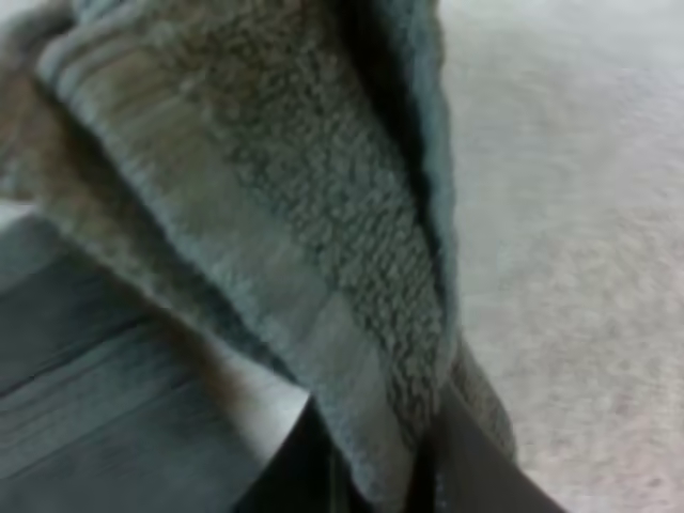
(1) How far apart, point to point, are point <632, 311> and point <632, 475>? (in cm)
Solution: I'd say 6.0 cm.
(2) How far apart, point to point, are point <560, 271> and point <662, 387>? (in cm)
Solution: I'd say 5.9 cm.
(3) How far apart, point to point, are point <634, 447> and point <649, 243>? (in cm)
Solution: I'd say 7.5 cm.
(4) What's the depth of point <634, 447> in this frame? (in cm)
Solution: Roughly 24.1 cm from the viewpoint.
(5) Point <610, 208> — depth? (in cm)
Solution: Close to 23.7 cm.
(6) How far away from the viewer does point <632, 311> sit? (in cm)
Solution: Depth: 24.0 cm.
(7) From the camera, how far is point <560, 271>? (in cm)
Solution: About 23.5 cm from the camera.
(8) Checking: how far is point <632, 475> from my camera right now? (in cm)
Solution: I'd say 24.1 cm.
